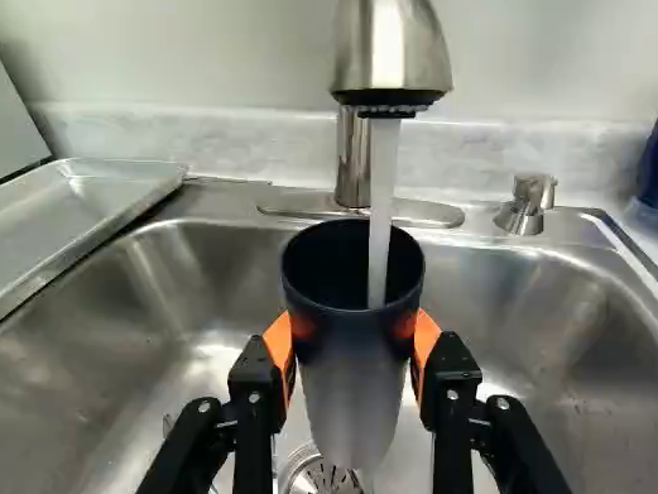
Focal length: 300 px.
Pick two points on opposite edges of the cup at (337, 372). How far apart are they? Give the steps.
Actual size ≈ 15.4 cm
Edge pixels: (325, 456), (359, 219)
Size in pixels = √((359 − 325)² + (456 − 219)²) = 239 px
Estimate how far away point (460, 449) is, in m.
0.104
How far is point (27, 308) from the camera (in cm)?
25.4
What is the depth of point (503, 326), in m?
0.372
